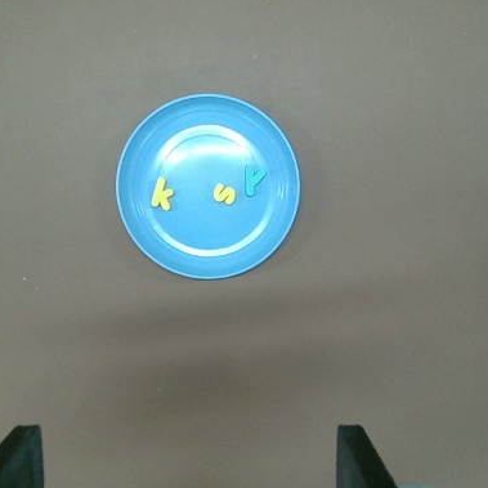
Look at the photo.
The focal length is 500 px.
<question>In the end effector frame, what up/down move lines me up with the blue plate located at (207,240)?</question>
<answer>up 1.4 in</answer>
<question>If we only count the gripper's forward direction, how far is the blue plate located at (207,240) from the fingertips?</question>
<answer>15.7 in</answer>
